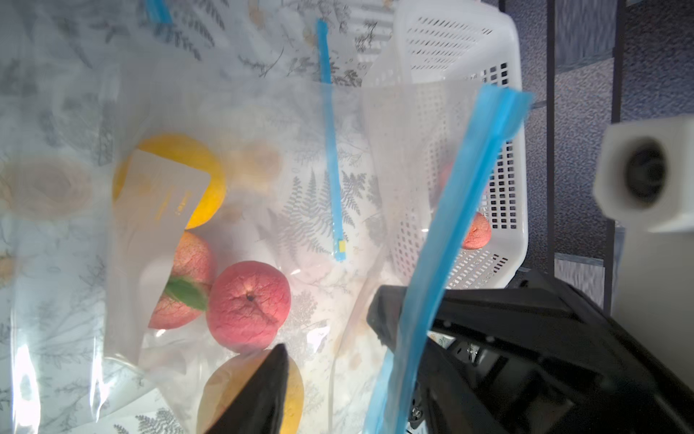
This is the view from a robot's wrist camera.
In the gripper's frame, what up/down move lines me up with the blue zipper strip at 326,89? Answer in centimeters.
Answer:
up: 8.2 cm
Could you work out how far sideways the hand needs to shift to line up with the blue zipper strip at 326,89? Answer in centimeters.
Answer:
left: 2.8 cm
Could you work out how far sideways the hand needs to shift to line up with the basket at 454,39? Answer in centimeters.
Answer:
right: 13.3 cm
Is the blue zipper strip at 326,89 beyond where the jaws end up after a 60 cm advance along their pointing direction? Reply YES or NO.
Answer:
NO
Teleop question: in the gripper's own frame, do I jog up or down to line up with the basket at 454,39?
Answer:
up
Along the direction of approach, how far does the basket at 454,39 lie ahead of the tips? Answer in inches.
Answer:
12.2 in
